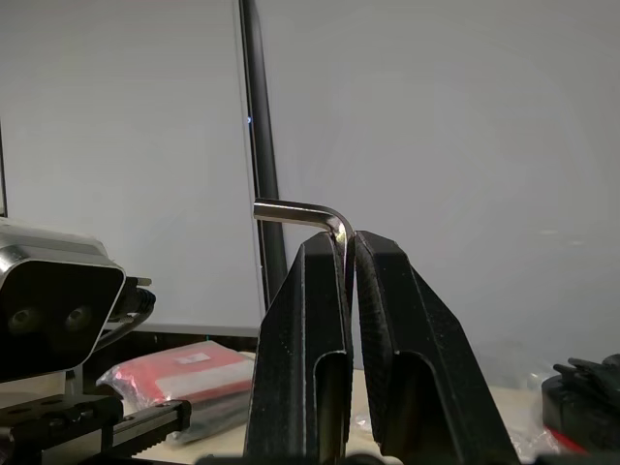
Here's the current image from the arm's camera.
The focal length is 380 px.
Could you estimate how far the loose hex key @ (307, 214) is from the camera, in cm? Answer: 10.3 centimetres
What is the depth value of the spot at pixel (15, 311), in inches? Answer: 4.1 inches
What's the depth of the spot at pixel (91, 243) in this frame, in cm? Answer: 13.8 centimetres
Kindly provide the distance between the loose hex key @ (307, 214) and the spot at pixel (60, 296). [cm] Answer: 7.7 centimetres
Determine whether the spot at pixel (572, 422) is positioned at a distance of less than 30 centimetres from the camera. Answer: no
